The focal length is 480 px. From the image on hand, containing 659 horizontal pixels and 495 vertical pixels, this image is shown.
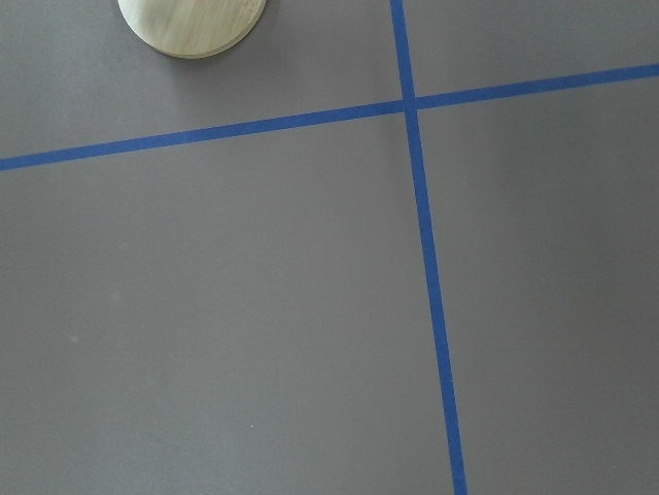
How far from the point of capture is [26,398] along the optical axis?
15.98 inches

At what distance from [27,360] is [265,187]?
251 mm

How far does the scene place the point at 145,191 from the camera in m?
0.401

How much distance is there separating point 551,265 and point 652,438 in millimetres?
155

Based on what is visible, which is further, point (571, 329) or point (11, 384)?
point (11, 384)

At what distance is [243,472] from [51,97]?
0.355m

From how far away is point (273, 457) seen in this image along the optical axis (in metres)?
0.391

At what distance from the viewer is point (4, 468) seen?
0.406 m

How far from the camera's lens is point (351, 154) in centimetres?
39.0

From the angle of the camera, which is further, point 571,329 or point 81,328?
point 81,328

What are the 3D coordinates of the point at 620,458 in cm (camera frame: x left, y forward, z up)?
(-22.7, 37.3, -16.3)

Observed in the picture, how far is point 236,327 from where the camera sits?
1.295 ft

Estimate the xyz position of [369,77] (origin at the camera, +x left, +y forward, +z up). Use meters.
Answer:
(-0.032, 0.390, 0.140)

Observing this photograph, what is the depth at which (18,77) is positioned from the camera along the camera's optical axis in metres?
0.410

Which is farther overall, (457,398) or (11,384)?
(11,384)

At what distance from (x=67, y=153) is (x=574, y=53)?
1.393ft

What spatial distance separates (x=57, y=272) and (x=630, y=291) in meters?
0.468

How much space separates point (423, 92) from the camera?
0.387 meters

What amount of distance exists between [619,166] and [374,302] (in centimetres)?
22.1

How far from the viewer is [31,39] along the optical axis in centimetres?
41.0

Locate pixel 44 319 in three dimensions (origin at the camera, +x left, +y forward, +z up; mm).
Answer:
(242, 406, -58)
